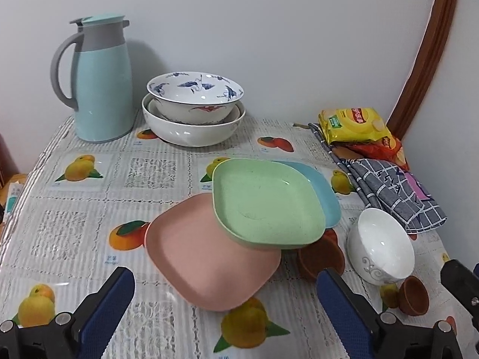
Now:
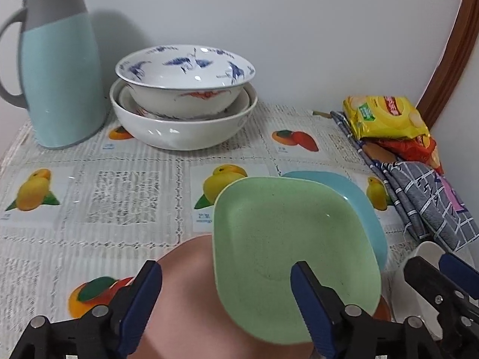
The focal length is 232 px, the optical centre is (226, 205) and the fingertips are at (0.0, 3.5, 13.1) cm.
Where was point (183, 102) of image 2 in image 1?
[193, 113]
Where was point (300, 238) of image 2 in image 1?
[270, 197]
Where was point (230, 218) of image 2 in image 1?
[223, 182]
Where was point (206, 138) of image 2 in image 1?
[209, 138]
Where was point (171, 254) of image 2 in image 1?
[185, 202]
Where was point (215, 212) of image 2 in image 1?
[213, 181]
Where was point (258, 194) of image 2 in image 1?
[241, 170]
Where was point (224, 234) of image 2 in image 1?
[219, 189]
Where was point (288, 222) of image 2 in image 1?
[262, 187]
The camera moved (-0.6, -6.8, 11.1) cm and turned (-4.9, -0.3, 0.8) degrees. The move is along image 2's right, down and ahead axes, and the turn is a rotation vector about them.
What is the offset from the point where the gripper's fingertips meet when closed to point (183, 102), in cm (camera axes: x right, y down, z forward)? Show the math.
Match in image 1: (193, 113)
Lens distortion: too large to triangulate
Estimated depth: about 22.2 cm
Right of the camera: about -4.5 cm
Down from the camera: about -10.7 cm
Offset = (right, down, depth) - fingertips = (-4.5, -10.7, 22.2) - (0.0, 3.5, 13.1) = (-4.5, -14.2, 9.1) cm
Between the fingers? no
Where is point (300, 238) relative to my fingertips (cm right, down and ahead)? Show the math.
Match in image 1: (270, 197)
Lens distortion: small
Without the rotation = (270, 197) rotated by (4.9, 0.3, -0.8) degrees = (271, 176)
Disparity in y = 176 - 238 = -62 px
Pixels from centre = 176 - 205 = -29 px
Depth = (focal length * move down - pixels from centre * move ahead) / disparity = (232 * (-6.8) - (-29) * 11.1) / (-62) = (-1577.6 - (-321.9)) / (-62) = -1255.7 / (-62) = 20.3 cm
Right of the camera: about 6.8 cm
Down from the camera: about 3.0 cm
Offset = (right, down, depth) - fingertips = (6.8, 3.0, 20.3) - (0.0, 3.5, 13.1) = (6.8, -0.5, 7.2) cm
Between the fingers? no
